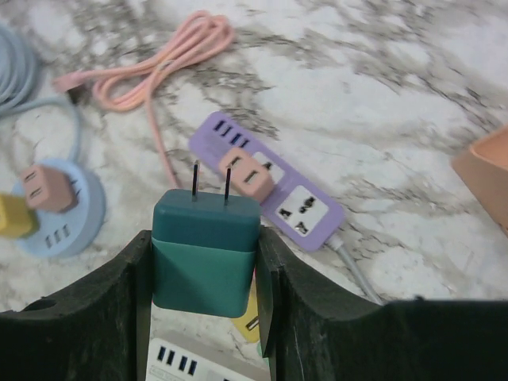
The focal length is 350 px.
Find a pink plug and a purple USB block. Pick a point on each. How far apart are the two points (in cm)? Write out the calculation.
Pink plug: at (49, 192), depth ≈ 31.8 cm
Purple USB block: at (299, 208), depth ≈ 29.8 cm
Offset in the image plane ≈ 22.8 cm
Depth offset = 31.8 - 29.8 = 2.0 cm
Total distance = √(offset in the image plane² + depth offset²) = √(22.8² + 2.0²) = 22.9 cm
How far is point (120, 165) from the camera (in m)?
0.388
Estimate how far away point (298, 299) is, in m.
0.074
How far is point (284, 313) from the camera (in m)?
0.087
